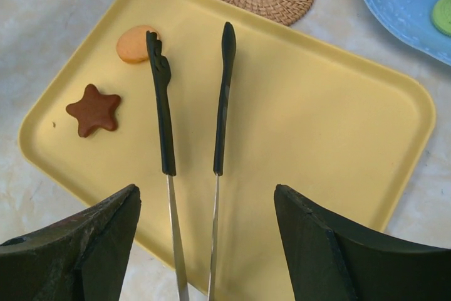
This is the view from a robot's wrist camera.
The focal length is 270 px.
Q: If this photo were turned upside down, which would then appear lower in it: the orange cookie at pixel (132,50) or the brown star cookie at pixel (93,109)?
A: the orange cookie
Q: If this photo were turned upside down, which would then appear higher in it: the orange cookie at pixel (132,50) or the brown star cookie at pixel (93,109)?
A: the brown star cookie
